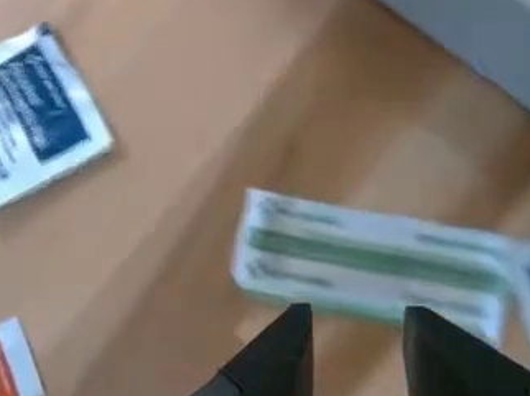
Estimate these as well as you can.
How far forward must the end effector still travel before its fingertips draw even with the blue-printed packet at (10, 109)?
Roughly 8.3 centimeters ahead of the tips.
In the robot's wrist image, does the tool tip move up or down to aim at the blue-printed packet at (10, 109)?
The answer is up.
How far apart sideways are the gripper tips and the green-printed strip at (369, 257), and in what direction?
Roughly 0.7 centimeters to the right for the green-printed strip at (369, 257).
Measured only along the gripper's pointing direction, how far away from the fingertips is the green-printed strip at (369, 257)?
6.6 centimeters ahead.
